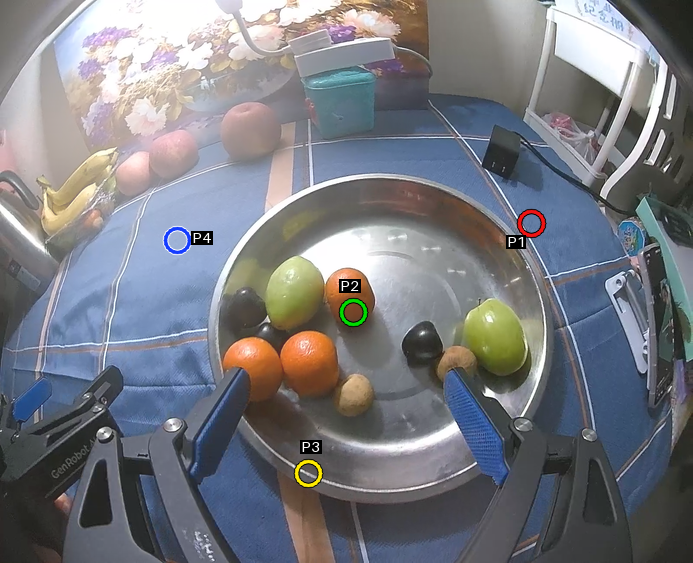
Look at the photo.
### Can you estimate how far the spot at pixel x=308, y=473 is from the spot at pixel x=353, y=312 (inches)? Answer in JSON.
{"value_in": 3.9}

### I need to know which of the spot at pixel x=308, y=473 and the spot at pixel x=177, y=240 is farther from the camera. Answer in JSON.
{"value": "spot at pixel x=177, y=240"}

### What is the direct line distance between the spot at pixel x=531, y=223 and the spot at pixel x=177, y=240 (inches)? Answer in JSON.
{"value_in": 14.6}

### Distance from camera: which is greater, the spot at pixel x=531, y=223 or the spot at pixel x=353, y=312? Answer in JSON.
{"value": "spot at pixel x=531, y=223"}

